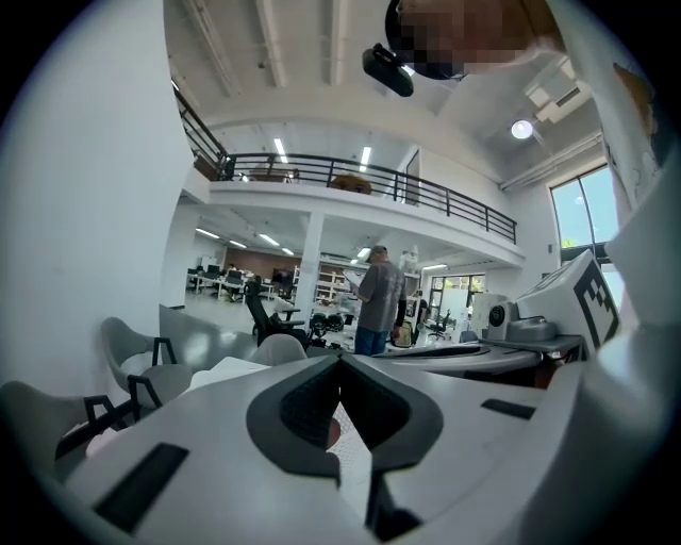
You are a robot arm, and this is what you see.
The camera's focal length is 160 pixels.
I need to know which of the spot at (x=204, y=192) and the spot at (x=460, y=201) is farther from the camera. Tell me briefly. The spot at (x=460, y=201).
Distance of the spot at (x=258, y=198) from the lens? Tell me briefly. The camera is 2.65 m from the spot at (x=258, y=198).
Please tell me the depth of the spot at (x=354, y=307) as seen from the camera. Tell me briefly. The depth is 2.70 m.
